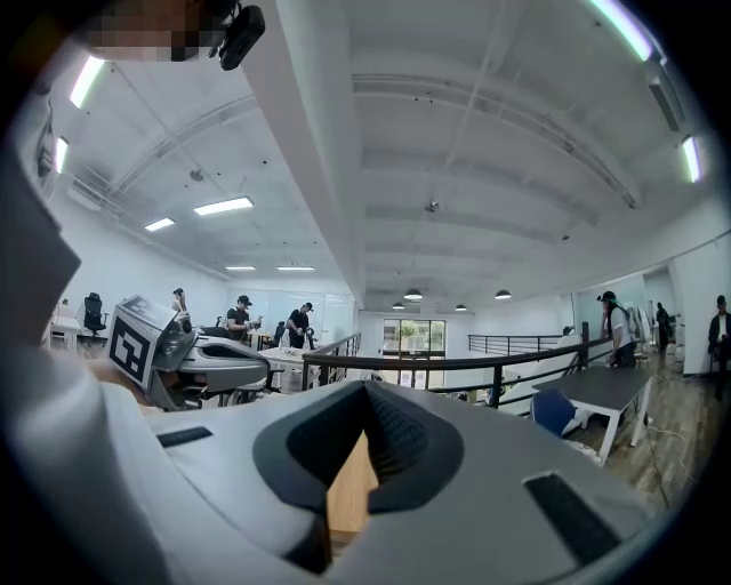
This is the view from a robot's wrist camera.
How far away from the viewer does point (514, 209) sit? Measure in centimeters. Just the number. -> 273.2
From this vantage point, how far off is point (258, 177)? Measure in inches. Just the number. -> 94.9
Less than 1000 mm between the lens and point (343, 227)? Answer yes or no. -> No.
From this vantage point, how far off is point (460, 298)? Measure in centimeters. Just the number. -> 719.7
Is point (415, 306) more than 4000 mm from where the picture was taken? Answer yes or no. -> Yes.
